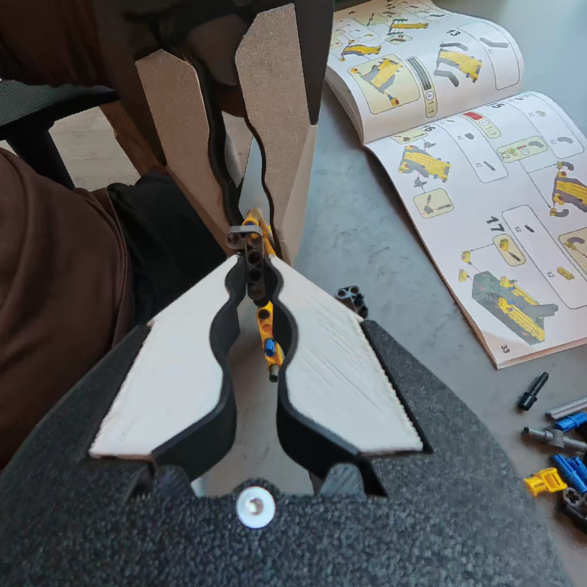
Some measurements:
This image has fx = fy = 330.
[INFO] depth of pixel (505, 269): 22 cm.
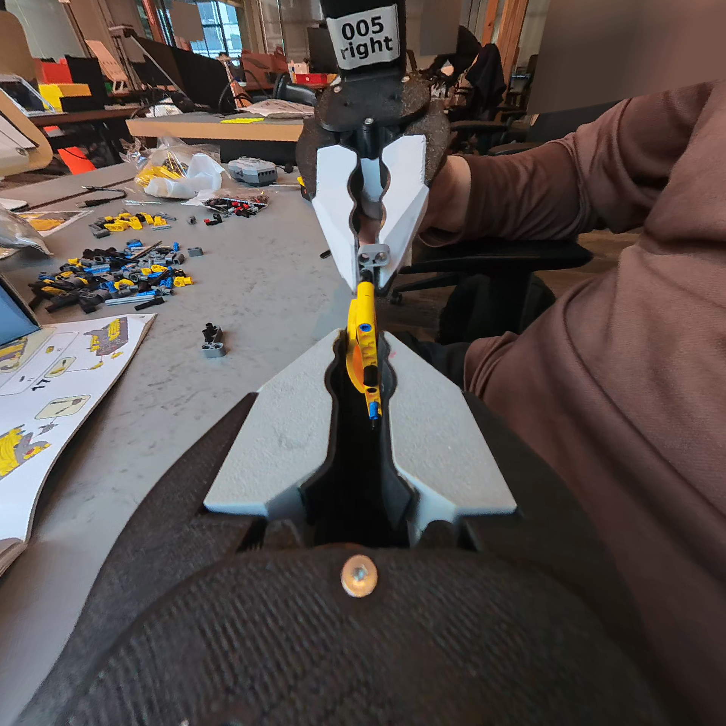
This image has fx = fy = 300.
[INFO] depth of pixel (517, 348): 25 cm.
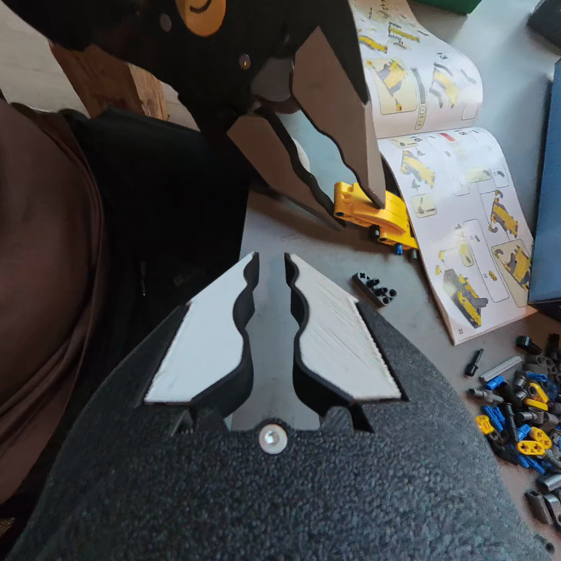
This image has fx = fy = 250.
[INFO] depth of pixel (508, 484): 17 cm.
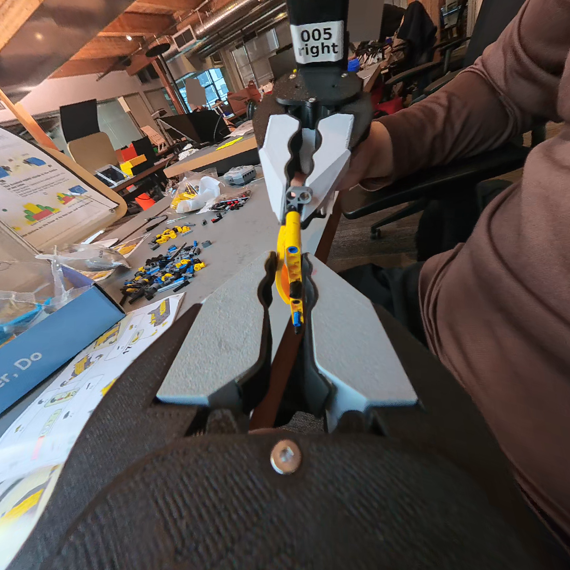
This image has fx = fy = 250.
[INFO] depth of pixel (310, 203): 16 cm.
